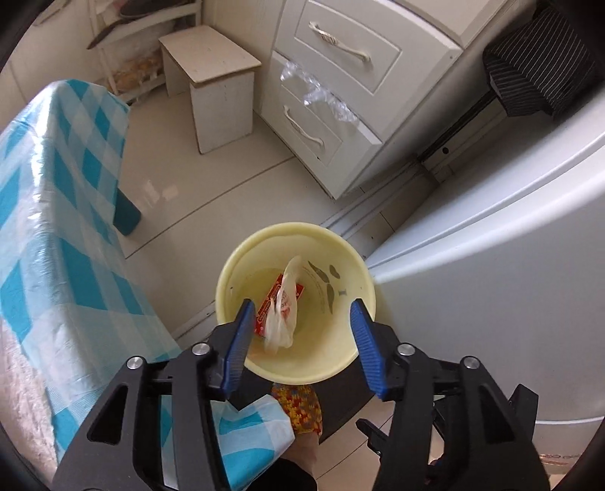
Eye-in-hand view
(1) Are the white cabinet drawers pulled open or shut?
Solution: Shut
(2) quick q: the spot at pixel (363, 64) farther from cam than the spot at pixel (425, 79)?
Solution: yes
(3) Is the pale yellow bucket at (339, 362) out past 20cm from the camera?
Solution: yes
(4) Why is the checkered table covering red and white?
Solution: The checkered table covering is actually blue and white, not red.
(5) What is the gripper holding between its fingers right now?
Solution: Nothing, it's empty
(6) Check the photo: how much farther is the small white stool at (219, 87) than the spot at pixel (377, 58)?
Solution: The small white stool at (219, 87) is 17.4cm farther back.
